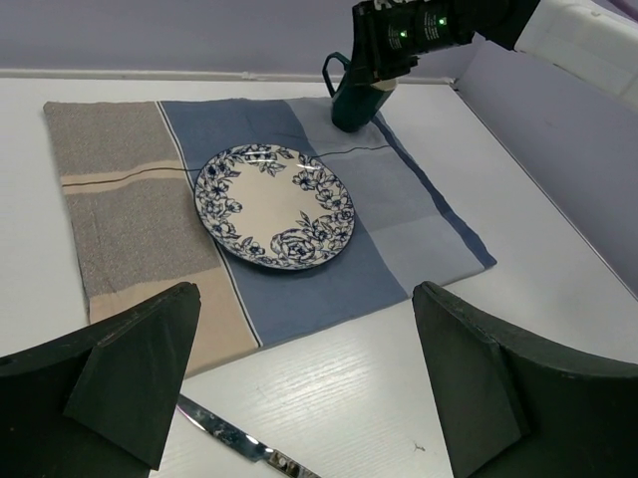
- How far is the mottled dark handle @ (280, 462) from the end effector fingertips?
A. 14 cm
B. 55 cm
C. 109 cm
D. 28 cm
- D. 28 cm
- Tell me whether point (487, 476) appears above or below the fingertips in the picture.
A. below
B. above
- A. below
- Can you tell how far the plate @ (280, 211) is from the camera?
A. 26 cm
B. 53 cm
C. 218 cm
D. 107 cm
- B. 53 cm
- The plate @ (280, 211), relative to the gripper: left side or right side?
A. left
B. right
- A. left
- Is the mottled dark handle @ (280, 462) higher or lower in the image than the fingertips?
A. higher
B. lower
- B. lower
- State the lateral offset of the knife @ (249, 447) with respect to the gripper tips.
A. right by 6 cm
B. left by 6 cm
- B. left by 6 cm
